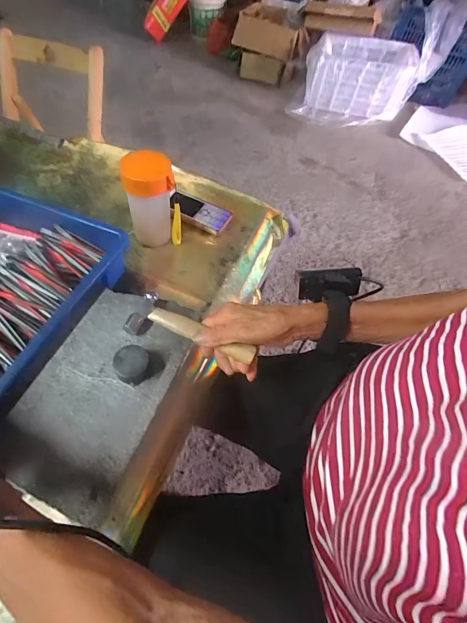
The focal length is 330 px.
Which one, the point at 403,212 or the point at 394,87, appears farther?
the point at 394,87

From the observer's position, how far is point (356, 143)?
5.814 ft

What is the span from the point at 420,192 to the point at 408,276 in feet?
1.755

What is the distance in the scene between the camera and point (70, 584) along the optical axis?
6.57 inches

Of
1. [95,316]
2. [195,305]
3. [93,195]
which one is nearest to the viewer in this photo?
[95,316]

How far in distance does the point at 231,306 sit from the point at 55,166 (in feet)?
1.665

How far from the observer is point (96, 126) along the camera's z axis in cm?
101.1

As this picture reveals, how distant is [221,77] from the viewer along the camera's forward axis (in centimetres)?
204.8

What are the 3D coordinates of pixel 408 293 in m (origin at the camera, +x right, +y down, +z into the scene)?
(0.605, -0.063, 1.244)

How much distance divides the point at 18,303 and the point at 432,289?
4.339 feet

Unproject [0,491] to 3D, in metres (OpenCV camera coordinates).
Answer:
(-0.166, 0.127, 0.215)

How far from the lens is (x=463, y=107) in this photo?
79.61 inches

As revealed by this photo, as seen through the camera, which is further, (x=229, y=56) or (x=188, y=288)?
(x=229, y=56)

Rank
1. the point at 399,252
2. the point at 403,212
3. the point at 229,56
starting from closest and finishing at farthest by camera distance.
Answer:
the point at 399,252, the point at 403,212, the point at 229,56

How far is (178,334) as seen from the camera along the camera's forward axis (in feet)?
1.248

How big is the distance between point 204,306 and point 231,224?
17.7 cm

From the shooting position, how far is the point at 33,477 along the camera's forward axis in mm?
279

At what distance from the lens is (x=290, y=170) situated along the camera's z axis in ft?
5.333

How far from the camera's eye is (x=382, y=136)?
1.835 metres

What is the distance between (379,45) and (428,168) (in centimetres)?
80.5

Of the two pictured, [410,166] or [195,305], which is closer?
[195,305]

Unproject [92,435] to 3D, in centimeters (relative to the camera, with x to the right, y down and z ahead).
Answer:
(-14.2, 12.2, 30.9)

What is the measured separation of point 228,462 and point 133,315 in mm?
633
